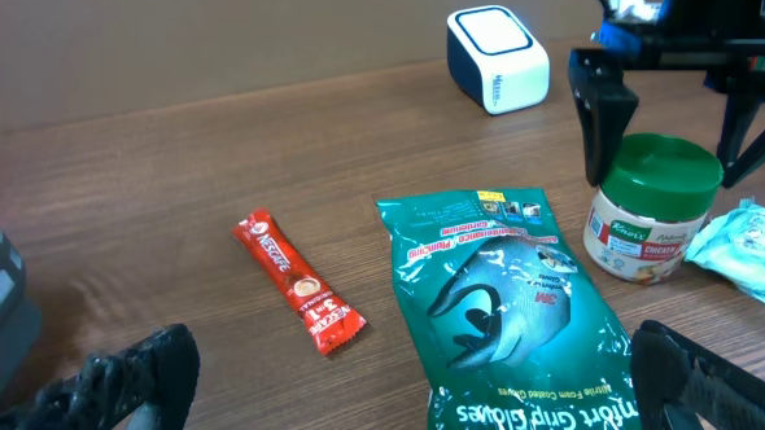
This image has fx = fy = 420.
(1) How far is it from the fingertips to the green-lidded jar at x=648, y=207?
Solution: About 216 millimetres from the green-lidded jar at x=648, y=207.
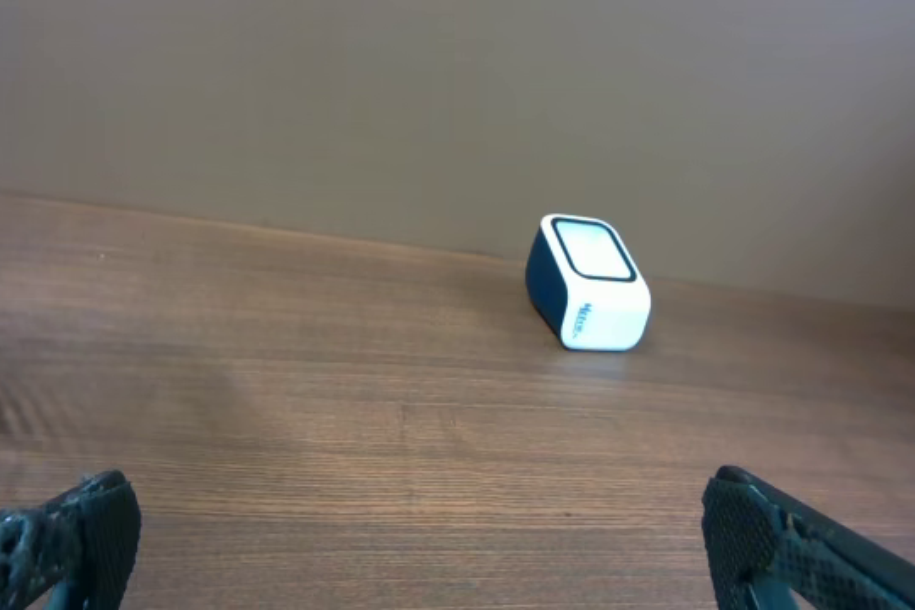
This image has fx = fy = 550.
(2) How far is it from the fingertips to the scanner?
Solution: About 429 millimetres from the scanner.
